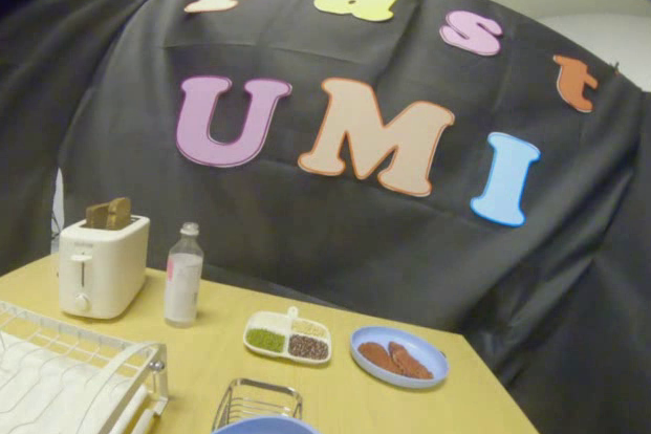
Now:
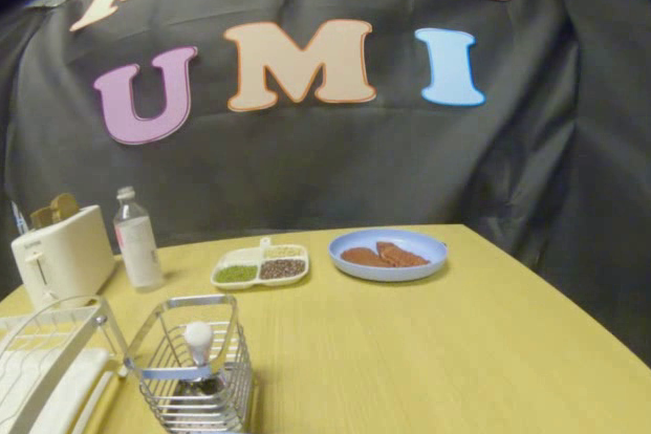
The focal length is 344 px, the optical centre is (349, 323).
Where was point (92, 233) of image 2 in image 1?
[138, 247]
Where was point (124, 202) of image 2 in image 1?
[185, 237]
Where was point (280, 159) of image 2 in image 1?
[326, 231]
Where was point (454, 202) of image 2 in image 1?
[462, 314]
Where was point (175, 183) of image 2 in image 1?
[219, 215]
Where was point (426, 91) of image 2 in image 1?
[475, 201]
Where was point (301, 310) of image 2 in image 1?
[319, 394]
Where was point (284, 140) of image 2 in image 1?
[333, 211]
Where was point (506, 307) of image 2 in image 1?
[482, 425]
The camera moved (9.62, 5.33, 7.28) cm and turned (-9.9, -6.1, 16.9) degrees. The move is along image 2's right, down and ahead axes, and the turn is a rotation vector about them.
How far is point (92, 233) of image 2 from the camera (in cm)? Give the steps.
Same point in image 1: (138, 247)
Lens distortion: too large to triangulate
Depth by eye ≈ 48.8 cm
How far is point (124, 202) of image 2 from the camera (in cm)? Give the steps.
Same point in image 1: (185, 237)
Lens distortion: too large to triangulate
Depth by eye ≈ 43.3 cm
